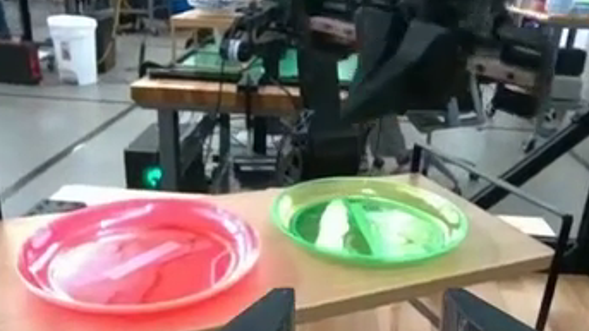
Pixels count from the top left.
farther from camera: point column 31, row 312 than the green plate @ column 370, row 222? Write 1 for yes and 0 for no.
0
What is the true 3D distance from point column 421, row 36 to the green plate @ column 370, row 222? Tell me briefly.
My estimate is 0.17 m.
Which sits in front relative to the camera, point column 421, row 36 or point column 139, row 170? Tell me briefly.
Closer: point column 421, row 36
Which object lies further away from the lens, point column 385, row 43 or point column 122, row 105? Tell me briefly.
Looks like point column 122, row 105.
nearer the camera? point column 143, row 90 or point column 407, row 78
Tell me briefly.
That's point column 407, row 78.
